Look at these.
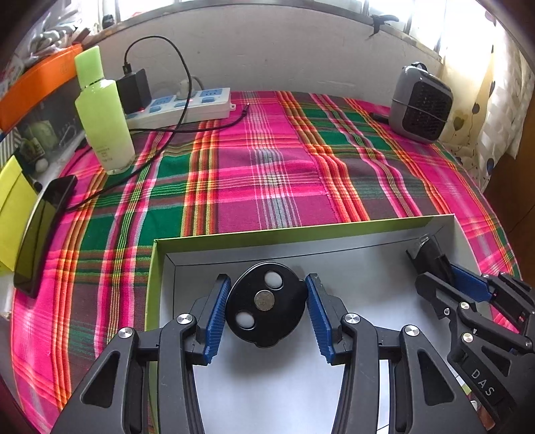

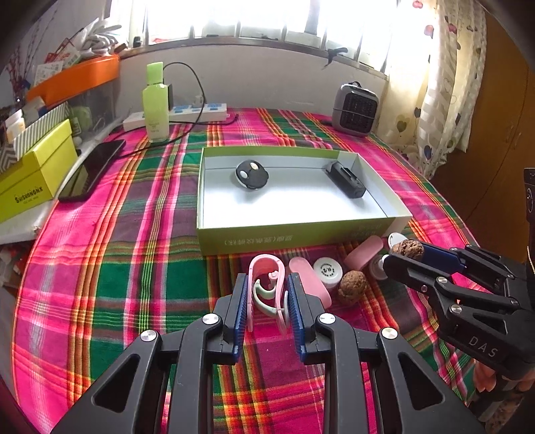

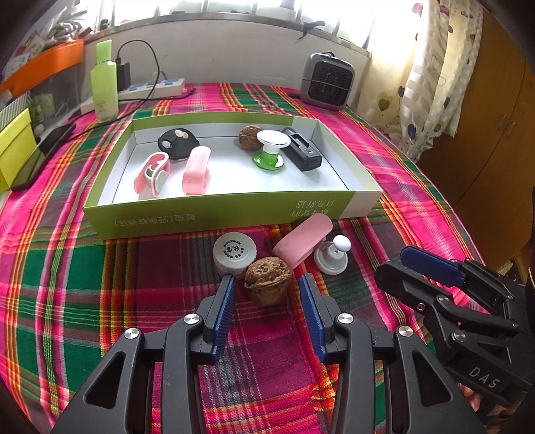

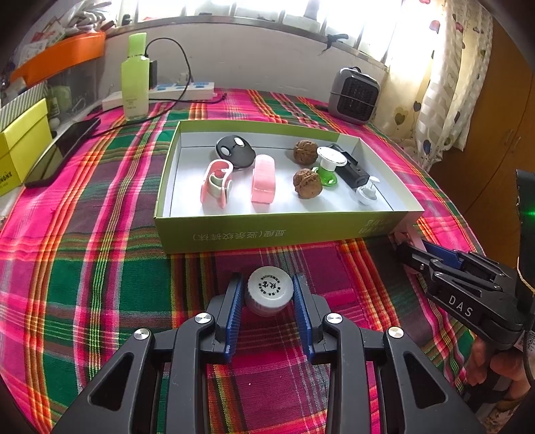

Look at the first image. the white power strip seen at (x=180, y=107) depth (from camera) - 9.2 inches
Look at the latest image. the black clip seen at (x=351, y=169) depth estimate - 8.6 inches
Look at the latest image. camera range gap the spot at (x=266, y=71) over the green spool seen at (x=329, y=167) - 11.2 inches
